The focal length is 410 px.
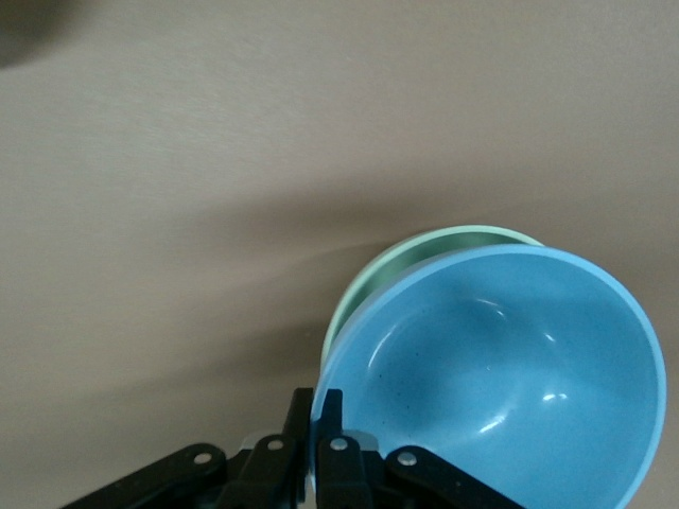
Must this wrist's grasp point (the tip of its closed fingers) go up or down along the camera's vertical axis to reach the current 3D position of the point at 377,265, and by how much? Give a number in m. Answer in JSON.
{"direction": "up", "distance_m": 0.059}

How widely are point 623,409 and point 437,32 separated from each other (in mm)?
191

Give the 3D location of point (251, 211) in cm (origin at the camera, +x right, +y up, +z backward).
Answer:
(-4.9, 2.6, -22.1)

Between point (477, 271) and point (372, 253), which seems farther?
point (372, 253)

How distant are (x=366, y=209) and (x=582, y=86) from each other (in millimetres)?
139

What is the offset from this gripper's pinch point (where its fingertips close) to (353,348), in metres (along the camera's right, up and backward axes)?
(0.015, 0.026, -0.004)

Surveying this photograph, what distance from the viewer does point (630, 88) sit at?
0.231 m

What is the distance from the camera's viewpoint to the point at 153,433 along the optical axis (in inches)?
9.59

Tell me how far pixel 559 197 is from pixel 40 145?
28.1 centimetres

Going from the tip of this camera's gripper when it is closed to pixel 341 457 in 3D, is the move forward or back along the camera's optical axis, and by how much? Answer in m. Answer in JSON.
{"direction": "back", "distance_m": 0.053}

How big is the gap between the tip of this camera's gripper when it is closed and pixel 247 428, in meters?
0.108

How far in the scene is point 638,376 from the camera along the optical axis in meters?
0.143

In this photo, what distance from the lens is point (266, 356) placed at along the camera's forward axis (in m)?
0.242

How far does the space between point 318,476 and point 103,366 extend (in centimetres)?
18.5

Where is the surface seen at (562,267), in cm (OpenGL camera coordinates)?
(7.4, -0.3, -13.8)

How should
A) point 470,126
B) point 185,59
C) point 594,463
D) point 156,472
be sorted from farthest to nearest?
point 470,126
point 185,59
point 594,463
point 156,472

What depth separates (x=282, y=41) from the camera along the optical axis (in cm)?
20.4

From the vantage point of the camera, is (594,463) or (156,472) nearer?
(156,472)

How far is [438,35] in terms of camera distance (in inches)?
8.36

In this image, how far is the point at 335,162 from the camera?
0.221 metres

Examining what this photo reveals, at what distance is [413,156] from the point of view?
22.5cm

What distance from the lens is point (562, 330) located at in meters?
0.162

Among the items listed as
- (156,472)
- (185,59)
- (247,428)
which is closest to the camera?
(156,472)

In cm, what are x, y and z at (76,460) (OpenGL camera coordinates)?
(-15.7, -11.9, -24.1)

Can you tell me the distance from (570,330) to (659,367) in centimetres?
3.0

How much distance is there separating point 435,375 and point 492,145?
0.435ft

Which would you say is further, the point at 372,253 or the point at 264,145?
the point at 372,253
